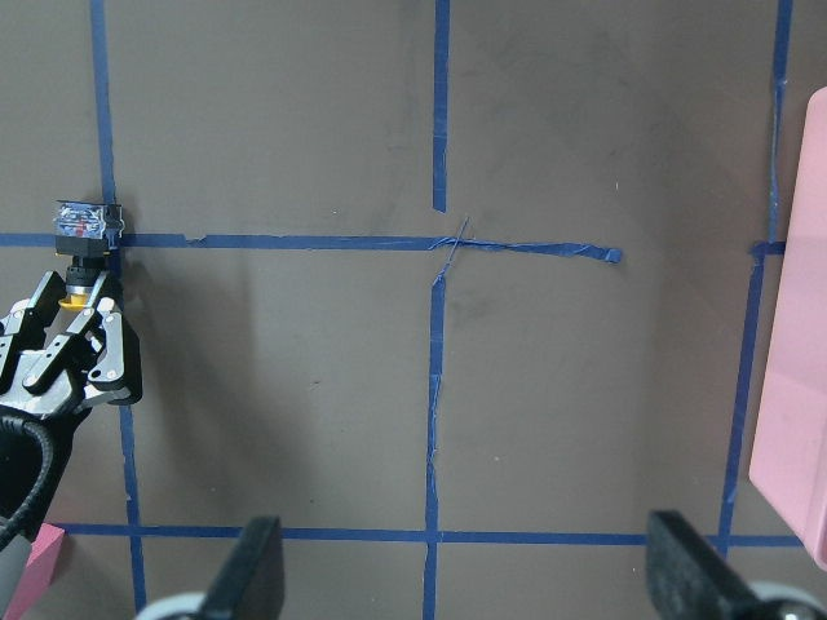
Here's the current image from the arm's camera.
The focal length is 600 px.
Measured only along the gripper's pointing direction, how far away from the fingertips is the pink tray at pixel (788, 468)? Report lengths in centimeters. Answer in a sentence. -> Looking down the gripper's axis, the fingertips are behind the pink tray at pixel (788, 468) by 24.8 centimeters.
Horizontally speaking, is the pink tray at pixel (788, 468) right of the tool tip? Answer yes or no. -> yes
